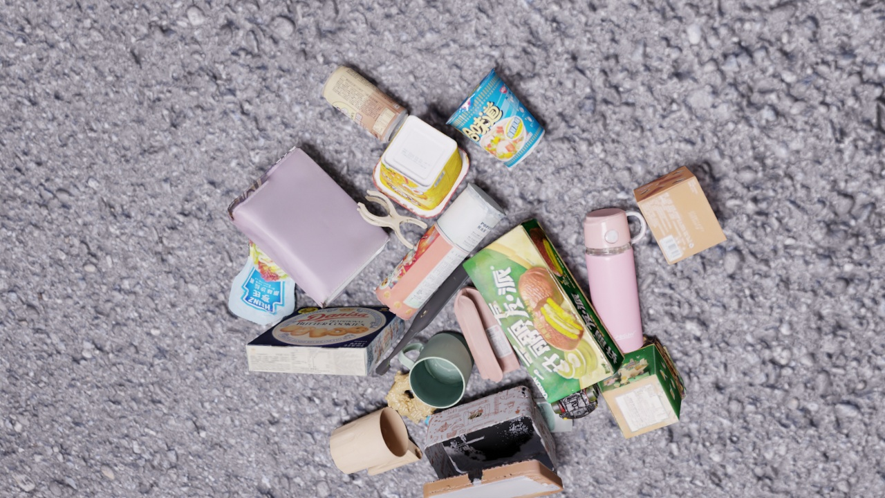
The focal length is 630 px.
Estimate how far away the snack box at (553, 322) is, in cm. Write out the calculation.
Edge pixels: (497, 238), (590, 385)
True span across the line of sight ~ 24.6 cm
Apparent span = sqrt((590 - 497)**2 + (385 - 238)**2) = 174 px
Distance from the camera = focal length * true span / apparent span = 630 * 24.6 / 174 = 89.1 cm
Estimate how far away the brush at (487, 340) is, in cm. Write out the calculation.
Edge pixels: (460, 289), (503, 376)
True span across the line of sight ~ 14.5 cm
Apparent span = sqrt((503 - 460)**2 + (376 - 289)**2) = 97 px
Distance from the camera = focal length * true span / apparent span = 630 * 14.5 / 97 = 94.2 cm
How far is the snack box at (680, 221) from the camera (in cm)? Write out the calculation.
Edge pixels: (659, 177), (697, 253)
True span across the line of sight ~ 11.2 cm
Apparent span = sqrt((697 - 659)**2 + (253 - 177)**2) = 85 px
Distance from the camera = focal length * true span / apparent span = 630 * 11.2 / 85 = 83.0 cm
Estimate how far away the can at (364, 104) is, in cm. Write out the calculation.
Edge pixels: (328, 77), (397, 128)
True span across the line of sight ~ 12.2 cm
Apparent span = sqrt((397 - 328)**2 + (128 - 77)**2) = 86 px
Distance from the camera = focal length * true span / apparent span = 630 * 12.2 / 86 = 89.4 cm
